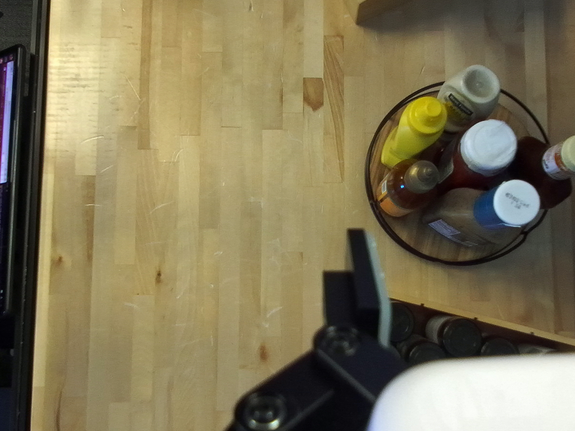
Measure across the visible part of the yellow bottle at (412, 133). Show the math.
Actual span ≈ 4.2 cm
Opposite edges: (398, 124), (430, 144)
Apparent span = √((430 - 398)² + (144 - 124)²) = 38 px
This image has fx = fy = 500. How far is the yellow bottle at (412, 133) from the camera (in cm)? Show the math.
Depth = focal length · actual span / apparent span = 500 · 4.2 / 38 = 55.3 cm
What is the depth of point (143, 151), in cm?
68.9
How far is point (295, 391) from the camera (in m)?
0.108
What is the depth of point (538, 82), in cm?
70.1
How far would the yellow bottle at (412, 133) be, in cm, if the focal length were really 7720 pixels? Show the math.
Depth = focal length · actual span / apparent span = 7720 · 4.2 / 38 = 853.3 cm
